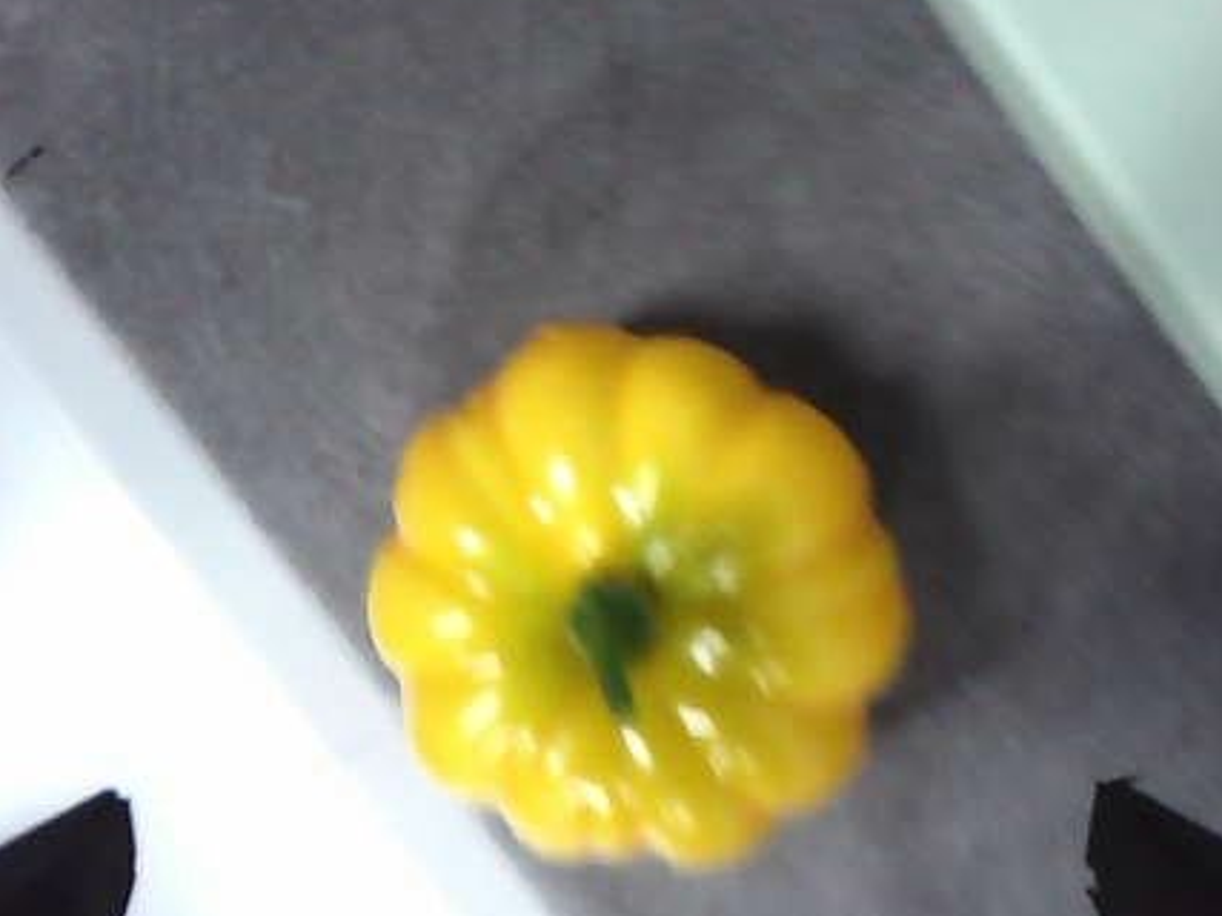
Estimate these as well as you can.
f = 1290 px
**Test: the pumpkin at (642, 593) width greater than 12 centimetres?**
no

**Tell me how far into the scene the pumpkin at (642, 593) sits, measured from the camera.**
Close to 17.7 centimetres.

